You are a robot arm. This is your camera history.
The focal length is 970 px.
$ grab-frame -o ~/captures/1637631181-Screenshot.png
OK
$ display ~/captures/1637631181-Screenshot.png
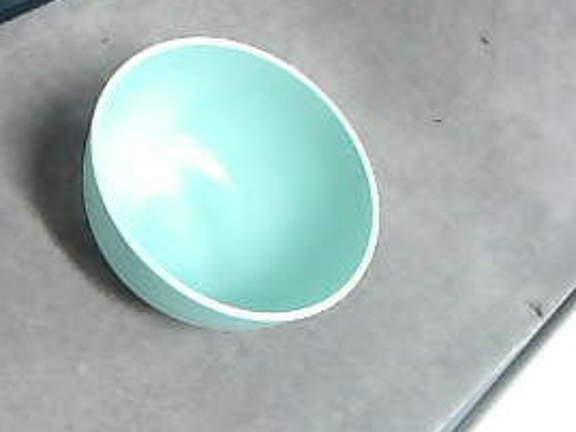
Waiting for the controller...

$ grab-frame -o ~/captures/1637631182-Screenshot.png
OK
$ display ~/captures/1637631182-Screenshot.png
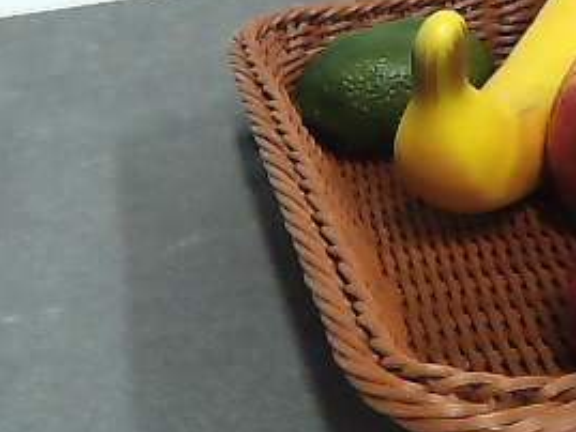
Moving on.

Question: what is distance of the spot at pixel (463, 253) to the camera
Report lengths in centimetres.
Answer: Around 37.4 centimeters.

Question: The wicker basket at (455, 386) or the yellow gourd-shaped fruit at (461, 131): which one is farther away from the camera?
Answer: The yellow gourd-shaped fruit.

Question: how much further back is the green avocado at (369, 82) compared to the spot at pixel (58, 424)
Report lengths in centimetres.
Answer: Around 10.6 centimeters.

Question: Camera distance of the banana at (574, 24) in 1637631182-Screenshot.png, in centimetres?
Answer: Around 40.6 centimeters.

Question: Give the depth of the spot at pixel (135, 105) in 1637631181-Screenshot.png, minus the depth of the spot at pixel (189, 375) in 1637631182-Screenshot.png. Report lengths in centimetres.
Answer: 7.5 centimeters.

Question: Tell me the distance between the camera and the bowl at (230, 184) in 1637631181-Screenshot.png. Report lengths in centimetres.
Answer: Around 43.5 centimeters.

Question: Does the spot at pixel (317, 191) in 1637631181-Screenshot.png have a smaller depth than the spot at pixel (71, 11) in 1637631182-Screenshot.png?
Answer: Yes.

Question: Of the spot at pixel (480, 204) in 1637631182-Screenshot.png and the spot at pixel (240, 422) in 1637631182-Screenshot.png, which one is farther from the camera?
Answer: The spot at pixel (480, 204) in 1637631182-Screenshot.png.

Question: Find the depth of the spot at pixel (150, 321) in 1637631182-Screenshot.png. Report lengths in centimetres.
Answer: Around 36.3 centimeters.

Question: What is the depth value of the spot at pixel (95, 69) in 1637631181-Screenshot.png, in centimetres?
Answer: Around 43.1 centimeters.

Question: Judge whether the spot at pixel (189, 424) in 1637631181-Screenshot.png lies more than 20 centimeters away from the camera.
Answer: Yes.

